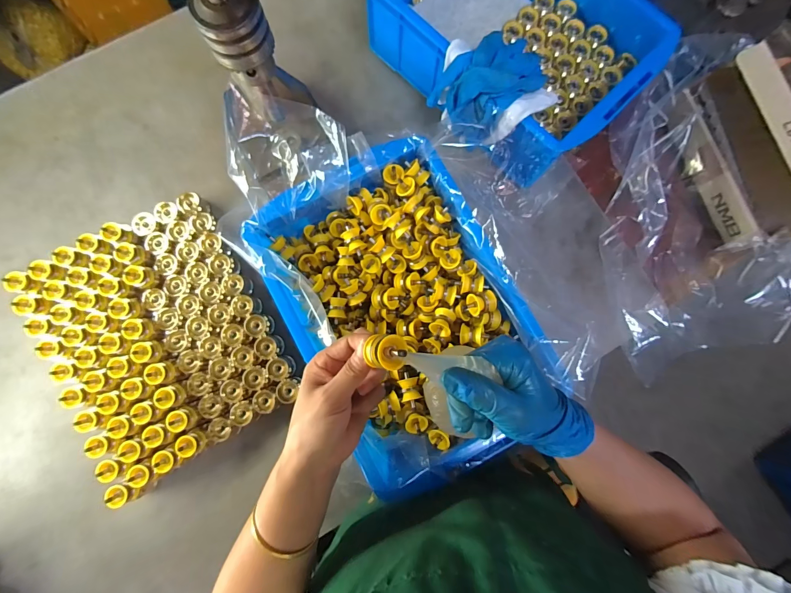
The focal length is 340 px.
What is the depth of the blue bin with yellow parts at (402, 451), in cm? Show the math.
Opposite edges: (328, 173), (481, 461)
True size ≈ 38.5 cm
Size in pixels = √((481 − 328)² + (461 − 173)²) = 326 px
Depth = focal length × true size ÷ size in pixels = 340 × 38.5 ÷ 326 = 40.2 cm
